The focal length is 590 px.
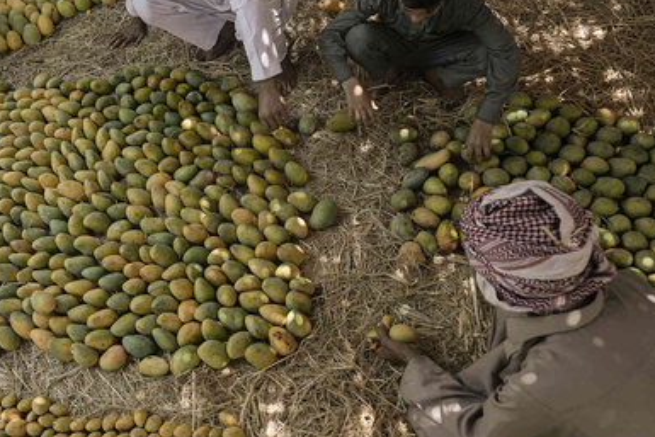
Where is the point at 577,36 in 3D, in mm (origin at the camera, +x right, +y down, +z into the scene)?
(1316, -967, 3378)

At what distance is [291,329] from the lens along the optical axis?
2.36 metres

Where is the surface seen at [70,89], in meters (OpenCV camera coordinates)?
(-1.50, -0.76, 3.31)

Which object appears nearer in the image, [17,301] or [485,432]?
[485,432]

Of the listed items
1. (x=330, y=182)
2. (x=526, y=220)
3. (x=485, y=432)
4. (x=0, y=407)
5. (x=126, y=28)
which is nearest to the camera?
(x=526, y=220)

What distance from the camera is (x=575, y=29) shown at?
3410 mm

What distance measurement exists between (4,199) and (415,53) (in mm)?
2147

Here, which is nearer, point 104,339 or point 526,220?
point 526,220

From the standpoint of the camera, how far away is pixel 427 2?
2316 millimetres

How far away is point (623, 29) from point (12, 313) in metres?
3.39

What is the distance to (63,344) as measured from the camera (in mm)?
2353

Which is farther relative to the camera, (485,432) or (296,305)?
(296,305)

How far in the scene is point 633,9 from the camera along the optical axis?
3459 mm

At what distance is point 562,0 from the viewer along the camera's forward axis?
3.53m

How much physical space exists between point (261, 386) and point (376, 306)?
0.59m

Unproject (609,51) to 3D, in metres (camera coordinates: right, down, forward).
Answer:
(1.45, -0.86, 3.31)

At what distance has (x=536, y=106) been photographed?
9.63ft

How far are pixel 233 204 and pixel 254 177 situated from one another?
180 millimetres

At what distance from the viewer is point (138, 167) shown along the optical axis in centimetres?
279

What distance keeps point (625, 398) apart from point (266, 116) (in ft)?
6.66

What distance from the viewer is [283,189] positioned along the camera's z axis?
2808mm

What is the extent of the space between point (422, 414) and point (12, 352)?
1.77 metres

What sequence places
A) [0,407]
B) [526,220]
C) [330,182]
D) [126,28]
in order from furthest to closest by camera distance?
[126,28]
[330,182]
[0,407]
[526,220]
